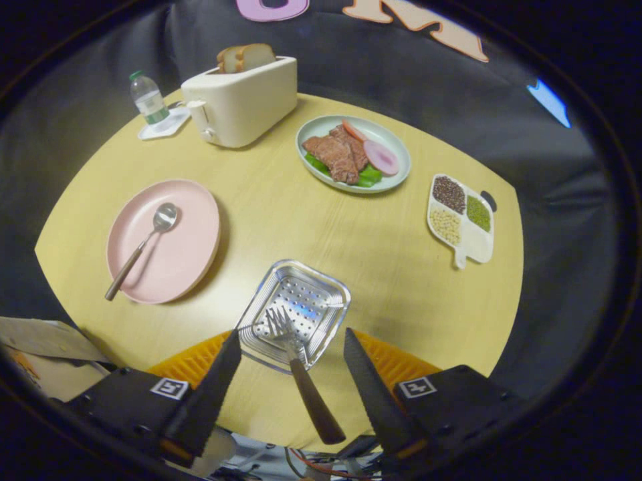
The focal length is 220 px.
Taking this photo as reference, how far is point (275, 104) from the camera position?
12.85 inches

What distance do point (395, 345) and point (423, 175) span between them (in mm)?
340

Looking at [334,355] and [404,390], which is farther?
[334,355]

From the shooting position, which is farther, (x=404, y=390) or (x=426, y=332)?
(x=426, y=332)

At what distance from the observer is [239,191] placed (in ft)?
1.057

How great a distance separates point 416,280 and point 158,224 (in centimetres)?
40.2

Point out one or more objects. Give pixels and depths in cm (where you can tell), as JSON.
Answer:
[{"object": "pink plate", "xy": [180, 258], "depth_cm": 26.5}, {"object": "tabletop", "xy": [293, 220], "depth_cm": 31.3}, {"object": "fork", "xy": [297, 370], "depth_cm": 13.9}, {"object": "wire cutlery holder", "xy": [295, 312]}, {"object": "spoon", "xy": [142, 246], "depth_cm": 24.6}]

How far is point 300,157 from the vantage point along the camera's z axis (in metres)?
0.323

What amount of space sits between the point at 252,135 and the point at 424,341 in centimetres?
47.2

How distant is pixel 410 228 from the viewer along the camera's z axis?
32.5 centimetres

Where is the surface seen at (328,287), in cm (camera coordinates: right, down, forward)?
(1.0, 6.8, 27.2)

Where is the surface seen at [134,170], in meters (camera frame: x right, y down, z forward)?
(-0.392, -0.182, 0.319)

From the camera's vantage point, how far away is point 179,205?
29.1 centimetres

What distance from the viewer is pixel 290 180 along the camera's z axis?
337 millimetres

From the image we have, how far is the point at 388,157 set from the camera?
0.355m

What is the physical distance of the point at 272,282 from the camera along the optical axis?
0.867 ft

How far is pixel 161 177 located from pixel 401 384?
1.537ft
